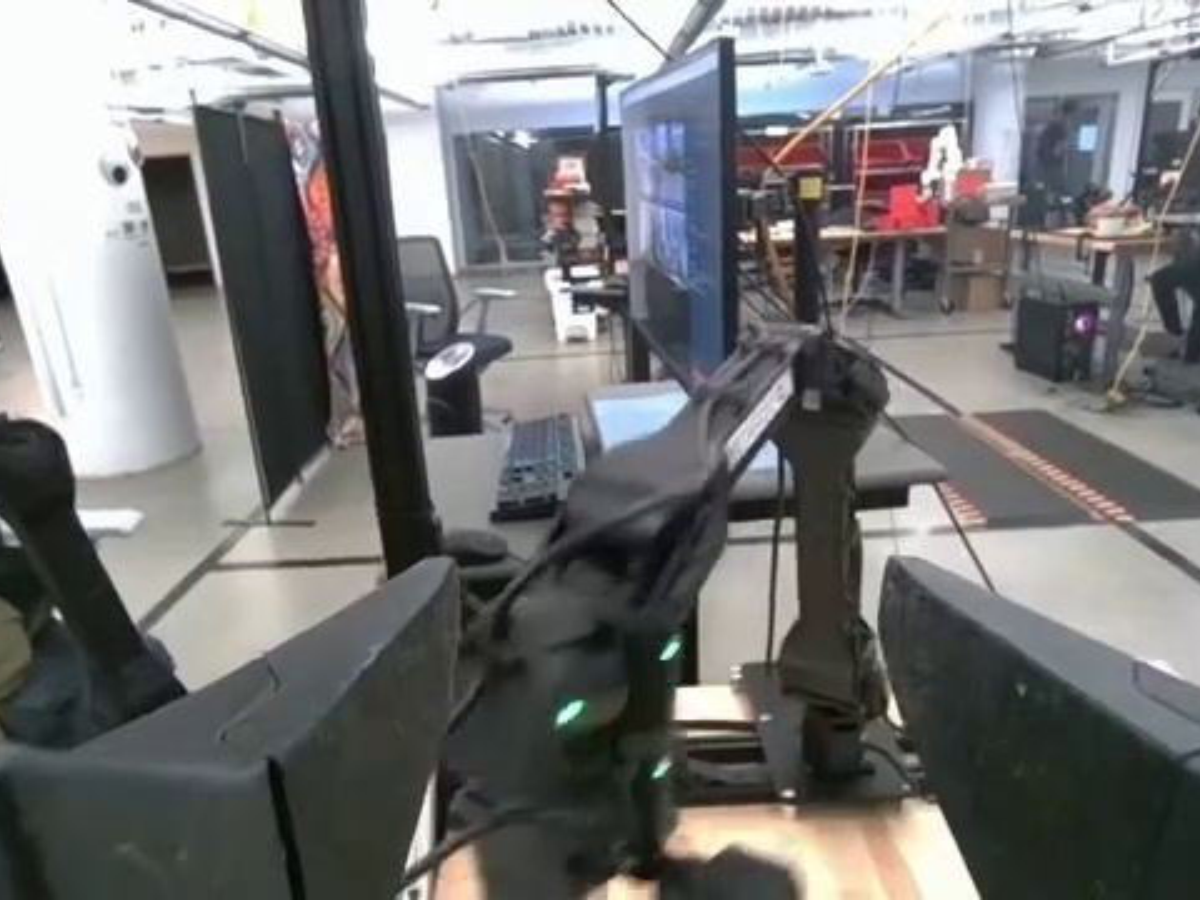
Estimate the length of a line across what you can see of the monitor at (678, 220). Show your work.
Physical size ≈ 41.8 cm
Edges: (678, 61), (678, 378)
Apparent size = 378 - 61 = 317 px
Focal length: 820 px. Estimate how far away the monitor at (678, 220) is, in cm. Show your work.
Depth = focal length × physical size / apparent size = 820 × 41.8 / 317 = 108.1 cm
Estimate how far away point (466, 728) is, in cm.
35.6
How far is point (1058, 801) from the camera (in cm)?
7.0
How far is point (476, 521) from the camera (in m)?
1.214
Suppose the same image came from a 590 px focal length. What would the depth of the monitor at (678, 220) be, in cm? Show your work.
Depth = focal length × physical size / apparent size = 590 × 41.8 / 317 = 77.8 cm
